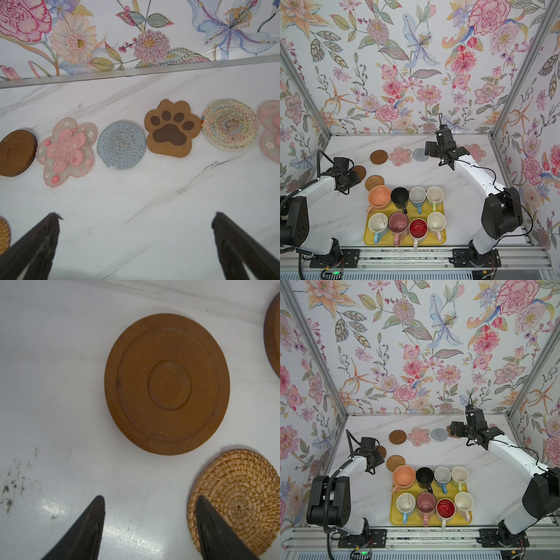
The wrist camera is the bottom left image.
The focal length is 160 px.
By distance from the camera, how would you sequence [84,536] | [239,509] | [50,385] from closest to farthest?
1. [84,536]
2. [50,385]
3. [239,509]

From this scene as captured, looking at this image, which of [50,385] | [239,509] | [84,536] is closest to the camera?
[84,536]

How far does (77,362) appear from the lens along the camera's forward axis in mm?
128

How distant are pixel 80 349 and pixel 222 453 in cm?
15.4

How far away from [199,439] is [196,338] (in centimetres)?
8.3

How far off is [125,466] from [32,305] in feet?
0.446

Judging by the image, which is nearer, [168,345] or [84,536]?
[84,536]

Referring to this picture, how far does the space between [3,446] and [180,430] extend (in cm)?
13.6

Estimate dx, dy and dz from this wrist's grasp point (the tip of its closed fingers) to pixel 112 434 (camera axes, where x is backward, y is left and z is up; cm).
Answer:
(-3.9, 2.8, 3.8)

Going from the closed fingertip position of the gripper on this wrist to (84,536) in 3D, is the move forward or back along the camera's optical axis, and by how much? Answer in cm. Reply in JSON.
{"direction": "back", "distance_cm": 2.5}

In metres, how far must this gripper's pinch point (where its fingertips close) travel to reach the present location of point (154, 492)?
0.048

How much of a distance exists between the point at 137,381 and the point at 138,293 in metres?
0.071

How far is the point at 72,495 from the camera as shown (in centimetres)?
13.1

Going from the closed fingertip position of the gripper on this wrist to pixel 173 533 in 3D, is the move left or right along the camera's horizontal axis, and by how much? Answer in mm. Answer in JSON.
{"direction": "right", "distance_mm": 25}

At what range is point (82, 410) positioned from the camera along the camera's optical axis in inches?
5.11

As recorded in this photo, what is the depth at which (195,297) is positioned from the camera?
0.456 feet

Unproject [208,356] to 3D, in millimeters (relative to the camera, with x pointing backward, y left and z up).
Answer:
(-136, -62, 53)

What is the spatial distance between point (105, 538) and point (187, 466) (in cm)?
9.0

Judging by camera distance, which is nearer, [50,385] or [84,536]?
[84,536]

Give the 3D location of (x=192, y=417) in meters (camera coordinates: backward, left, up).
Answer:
(-0.137, -0.047, 0.002)

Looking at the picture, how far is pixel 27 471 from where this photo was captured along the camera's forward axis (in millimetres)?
125

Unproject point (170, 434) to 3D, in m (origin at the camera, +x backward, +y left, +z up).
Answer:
(-0.136, -0.027, -0.011)

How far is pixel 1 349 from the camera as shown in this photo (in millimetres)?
120

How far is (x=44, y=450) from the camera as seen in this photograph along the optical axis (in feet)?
0.415

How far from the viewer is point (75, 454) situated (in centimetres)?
13.0

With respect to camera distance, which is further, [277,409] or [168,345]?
[277,409]

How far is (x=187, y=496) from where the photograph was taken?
0.146 meters
